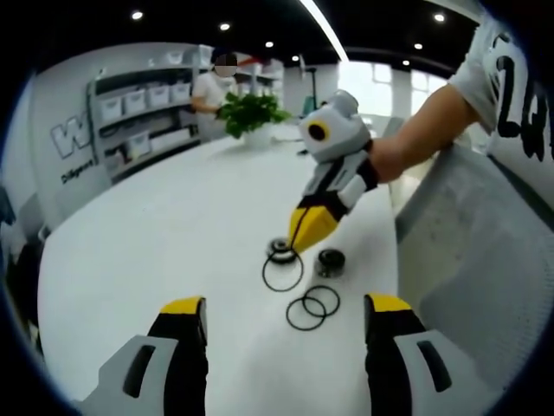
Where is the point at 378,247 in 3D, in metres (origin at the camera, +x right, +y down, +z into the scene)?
(0.152, 0.054, 0.257)

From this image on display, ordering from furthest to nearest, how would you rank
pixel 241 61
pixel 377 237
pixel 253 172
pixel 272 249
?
pixel 241 61 → pixel 253 172 → pixel 377 237 → pixel 272 249

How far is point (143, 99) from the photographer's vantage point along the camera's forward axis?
1.381 metres

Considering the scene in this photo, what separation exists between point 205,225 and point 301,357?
282 millimetres

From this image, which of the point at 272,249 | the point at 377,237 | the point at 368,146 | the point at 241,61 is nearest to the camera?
the point at 368,146

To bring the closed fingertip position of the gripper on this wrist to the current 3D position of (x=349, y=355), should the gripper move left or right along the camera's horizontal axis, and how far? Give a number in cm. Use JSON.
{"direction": "right", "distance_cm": 6.2}

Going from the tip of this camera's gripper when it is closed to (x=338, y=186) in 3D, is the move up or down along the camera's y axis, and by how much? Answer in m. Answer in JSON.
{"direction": "up", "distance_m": 0.084}

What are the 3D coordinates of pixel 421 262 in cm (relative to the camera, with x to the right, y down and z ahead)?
(22.4, 7.9, 22.4)

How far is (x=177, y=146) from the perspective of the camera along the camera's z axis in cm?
207.4

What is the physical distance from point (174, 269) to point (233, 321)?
133 millimetres

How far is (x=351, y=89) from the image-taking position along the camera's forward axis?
3627mm

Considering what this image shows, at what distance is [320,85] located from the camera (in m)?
3.838

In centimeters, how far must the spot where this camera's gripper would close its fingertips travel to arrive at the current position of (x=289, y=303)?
9.0

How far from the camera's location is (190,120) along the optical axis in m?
2.422

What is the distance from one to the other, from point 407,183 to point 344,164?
9.144 ft

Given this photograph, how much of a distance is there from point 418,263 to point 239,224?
1.055ft

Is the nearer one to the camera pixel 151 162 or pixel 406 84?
pixel 151 162

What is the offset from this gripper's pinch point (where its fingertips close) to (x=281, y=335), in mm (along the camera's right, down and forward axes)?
(-4, 68, 44)

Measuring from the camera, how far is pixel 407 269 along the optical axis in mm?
249

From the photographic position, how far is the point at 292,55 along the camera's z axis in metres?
3.524

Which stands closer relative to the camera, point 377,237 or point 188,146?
point 377,237

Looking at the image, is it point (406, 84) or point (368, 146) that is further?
point (406, 84)

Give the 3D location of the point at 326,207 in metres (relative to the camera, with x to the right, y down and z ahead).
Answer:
(0.042, -0.005, 0.168)

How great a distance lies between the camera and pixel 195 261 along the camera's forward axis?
25.4 centimetres

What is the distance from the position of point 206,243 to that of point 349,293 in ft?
0.764

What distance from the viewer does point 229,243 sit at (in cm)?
28.8

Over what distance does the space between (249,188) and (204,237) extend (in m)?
0.201
